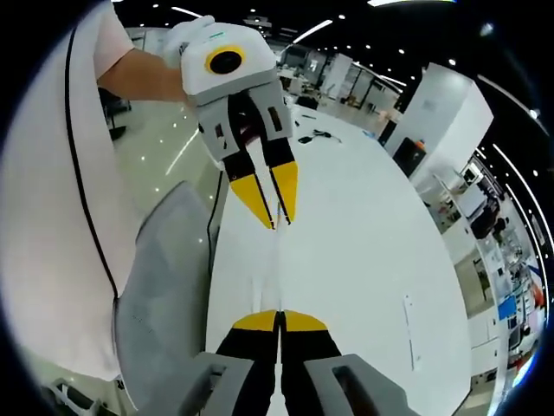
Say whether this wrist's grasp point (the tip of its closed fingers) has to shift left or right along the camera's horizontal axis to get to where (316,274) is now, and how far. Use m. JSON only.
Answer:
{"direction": "right", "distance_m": 0.085}

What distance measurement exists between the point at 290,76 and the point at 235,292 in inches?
221.67

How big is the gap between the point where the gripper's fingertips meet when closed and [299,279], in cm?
30.9

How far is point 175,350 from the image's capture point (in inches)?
8.28

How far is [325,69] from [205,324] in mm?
6504

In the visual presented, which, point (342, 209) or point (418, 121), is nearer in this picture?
point (342, 209)

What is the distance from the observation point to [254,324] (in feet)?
0.27

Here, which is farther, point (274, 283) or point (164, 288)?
point (274, 283)

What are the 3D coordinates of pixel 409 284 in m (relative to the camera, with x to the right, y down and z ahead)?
(0.463, 0.222, 0.497)

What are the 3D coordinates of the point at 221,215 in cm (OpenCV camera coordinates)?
(-15.8, -1.8, 48.7)

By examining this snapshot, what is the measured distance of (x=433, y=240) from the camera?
2.358 feet

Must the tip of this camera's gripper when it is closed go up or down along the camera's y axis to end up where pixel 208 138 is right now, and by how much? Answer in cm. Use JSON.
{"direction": "up", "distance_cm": 12.7}

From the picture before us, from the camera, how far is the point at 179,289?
0.954ft

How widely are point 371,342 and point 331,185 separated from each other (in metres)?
0.58

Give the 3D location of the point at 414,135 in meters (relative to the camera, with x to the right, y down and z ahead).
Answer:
(2.120, -1.347, 2.017)

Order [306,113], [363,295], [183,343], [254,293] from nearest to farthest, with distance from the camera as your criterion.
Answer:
[183,343] < [254,293] < [363,295] < [306,113]

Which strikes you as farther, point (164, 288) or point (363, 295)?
point (363, 295)

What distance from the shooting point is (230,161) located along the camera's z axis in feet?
0.46

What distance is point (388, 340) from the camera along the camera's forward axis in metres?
0.36

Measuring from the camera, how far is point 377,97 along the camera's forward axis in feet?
13.58

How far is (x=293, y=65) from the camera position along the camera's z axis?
4.25 metres

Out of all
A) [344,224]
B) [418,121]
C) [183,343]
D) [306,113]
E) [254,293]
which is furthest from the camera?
[418,121]

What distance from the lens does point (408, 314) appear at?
1.385 ft

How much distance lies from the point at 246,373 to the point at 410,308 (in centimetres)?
64.3

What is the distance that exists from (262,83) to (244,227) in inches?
15.04

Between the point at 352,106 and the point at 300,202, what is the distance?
612.1 centimetres

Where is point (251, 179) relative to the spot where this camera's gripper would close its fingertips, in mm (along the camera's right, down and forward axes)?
(-33, -89, 14)
